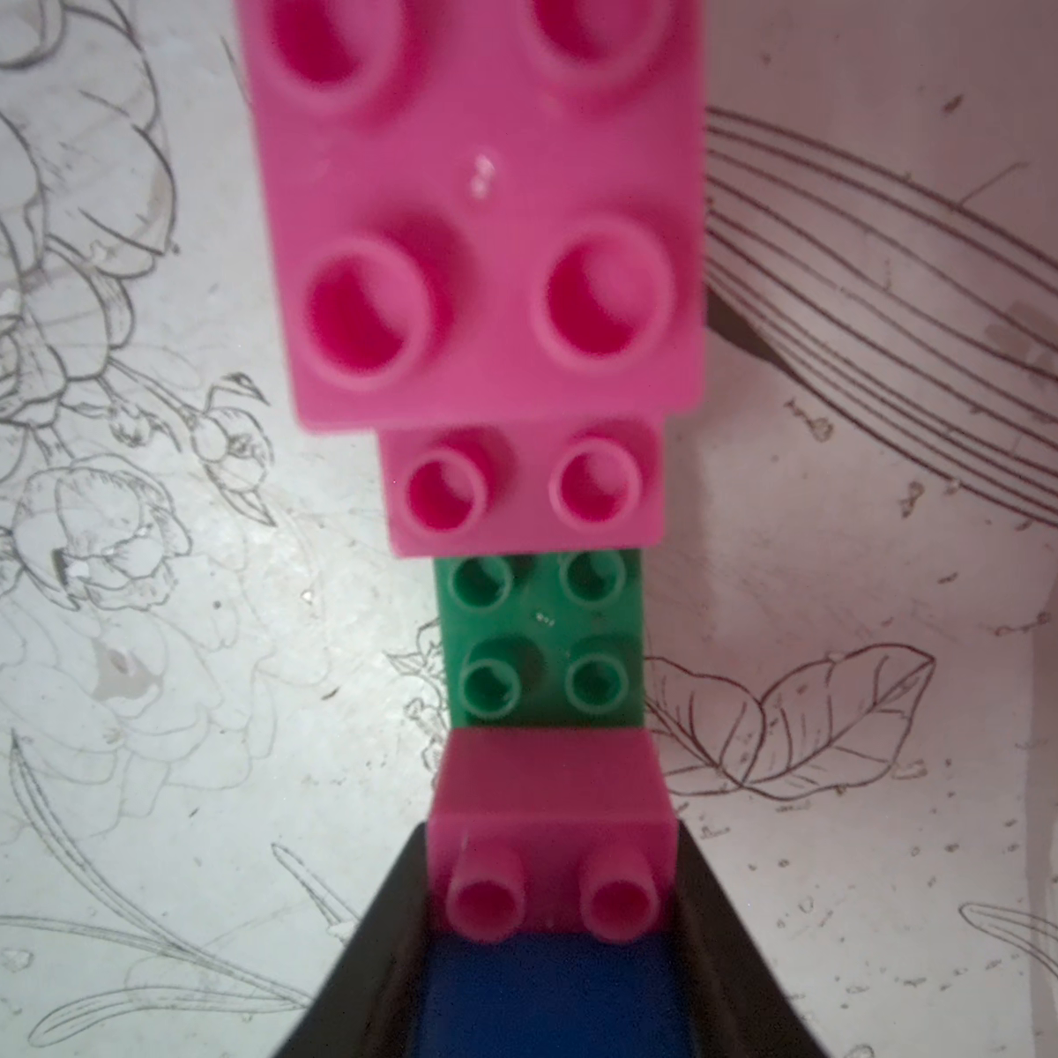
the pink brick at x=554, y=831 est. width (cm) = 3.2
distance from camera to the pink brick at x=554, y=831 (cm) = 7.5
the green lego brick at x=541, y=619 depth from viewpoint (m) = 0.090
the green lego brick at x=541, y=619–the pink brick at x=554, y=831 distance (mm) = 27
